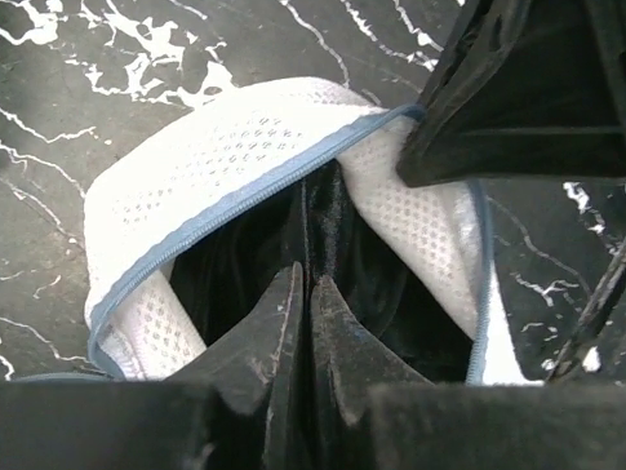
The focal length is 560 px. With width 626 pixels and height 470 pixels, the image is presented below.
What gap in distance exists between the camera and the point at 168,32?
0.269m

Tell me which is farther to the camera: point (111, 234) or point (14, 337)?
point (14, 337)

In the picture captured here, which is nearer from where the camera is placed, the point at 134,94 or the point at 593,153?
the point at 593,153

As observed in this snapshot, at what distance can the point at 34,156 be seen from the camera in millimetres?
244

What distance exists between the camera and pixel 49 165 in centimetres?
24.6

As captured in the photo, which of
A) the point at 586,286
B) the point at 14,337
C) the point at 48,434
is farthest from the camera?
the point at 586,286

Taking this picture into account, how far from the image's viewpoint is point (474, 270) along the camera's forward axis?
0.648 feet

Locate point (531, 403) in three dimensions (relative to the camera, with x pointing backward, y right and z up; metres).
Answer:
(-0.033, 0.013, -0.010)

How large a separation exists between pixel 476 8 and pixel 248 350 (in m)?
0.119

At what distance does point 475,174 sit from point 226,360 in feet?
0.415

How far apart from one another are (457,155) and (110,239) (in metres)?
0.113

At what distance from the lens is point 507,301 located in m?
0.310

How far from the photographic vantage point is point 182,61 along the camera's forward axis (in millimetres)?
269

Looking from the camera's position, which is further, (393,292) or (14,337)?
(14,337)

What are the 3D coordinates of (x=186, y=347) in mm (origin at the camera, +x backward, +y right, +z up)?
(-173, -39, -35)

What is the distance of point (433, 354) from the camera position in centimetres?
21.4

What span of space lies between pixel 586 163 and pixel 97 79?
21.0 centimetres

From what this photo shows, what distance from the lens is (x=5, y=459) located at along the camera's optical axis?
0.032 meters

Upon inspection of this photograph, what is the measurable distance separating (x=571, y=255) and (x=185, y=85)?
237 millimetres

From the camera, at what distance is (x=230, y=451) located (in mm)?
49

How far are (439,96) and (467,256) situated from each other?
58mm

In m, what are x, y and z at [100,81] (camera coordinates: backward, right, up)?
(-0.257, -0.099, 0.071)

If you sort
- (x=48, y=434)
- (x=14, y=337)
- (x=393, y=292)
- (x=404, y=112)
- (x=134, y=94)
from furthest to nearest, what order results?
(x=134, y=94)
(x=14, y=337)
(x=393, y=292)
(x=404, y=112)
(x=48, y=434)
